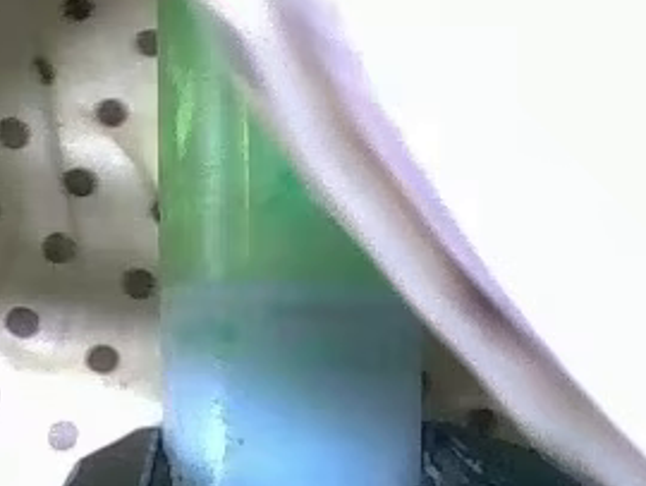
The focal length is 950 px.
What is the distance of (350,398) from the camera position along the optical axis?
3.36 inches

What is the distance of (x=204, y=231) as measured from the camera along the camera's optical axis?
0.087 m

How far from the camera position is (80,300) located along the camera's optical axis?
4.53 inches

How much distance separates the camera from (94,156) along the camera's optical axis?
0.119 meters

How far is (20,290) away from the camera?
0.112 metres

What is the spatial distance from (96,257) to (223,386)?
0.127ft

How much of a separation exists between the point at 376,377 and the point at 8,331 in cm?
5.0

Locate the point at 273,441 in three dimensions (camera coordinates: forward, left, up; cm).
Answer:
(8.5, 0.4, -1.8)

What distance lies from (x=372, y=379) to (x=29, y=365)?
47mm

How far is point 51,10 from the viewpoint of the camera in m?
0.119

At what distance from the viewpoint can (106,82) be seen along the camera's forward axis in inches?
4.75

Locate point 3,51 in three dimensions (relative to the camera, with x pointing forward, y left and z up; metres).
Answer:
(0.117, 0.040, 0.024)

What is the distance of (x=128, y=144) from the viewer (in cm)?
12.0

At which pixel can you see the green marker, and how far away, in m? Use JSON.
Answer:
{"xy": [271, 420], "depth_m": 0.085}
